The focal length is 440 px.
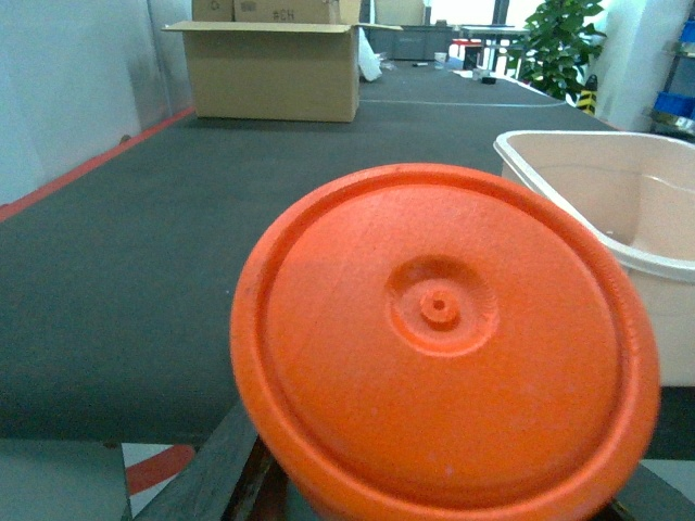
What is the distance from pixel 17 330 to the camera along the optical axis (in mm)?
439

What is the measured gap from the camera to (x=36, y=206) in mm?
705

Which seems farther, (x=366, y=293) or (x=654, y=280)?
(x=654, y=280)

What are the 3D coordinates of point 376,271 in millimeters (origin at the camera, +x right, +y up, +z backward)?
(3, 0, -63)

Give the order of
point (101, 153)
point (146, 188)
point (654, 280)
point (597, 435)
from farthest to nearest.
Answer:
point (101, 153), point (146, 188), point (654, 280), point (597, 435)

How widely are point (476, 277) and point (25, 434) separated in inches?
17.83

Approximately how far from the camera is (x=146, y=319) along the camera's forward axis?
0.457 meters

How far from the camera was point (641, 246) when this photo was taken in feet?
1.862

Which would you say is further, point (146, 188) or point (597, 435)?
point (146, 188)

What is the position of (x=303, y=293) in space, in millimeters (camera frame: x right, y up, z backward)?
(-8, -3, -63)

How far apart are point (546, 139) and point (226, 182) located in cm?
54.8

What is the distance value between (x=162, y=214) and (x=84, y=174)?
30.6cm

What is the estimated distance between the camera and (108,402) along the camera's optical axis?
0.384 meters

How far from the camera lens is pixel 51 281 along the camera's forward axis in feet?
1.696

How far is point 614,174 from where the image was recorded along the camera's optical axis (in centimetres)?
55.8

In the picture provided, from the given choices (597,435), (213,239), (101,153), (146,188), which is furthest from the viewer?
(101,153)

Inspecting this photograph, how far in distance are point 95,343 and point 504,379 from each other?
0.459 metres

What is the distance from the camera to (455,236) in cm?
6.4

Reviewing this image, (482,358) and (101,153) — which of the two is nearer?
(482,358)

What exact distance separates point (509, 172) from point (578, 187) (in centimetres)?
16.1

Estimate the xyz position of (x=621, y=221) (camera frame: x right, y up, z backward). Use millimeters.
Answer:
(354, 65, -580)

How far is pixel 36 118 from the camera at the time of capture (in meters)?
0.788

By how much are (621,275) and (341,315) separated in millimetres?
42
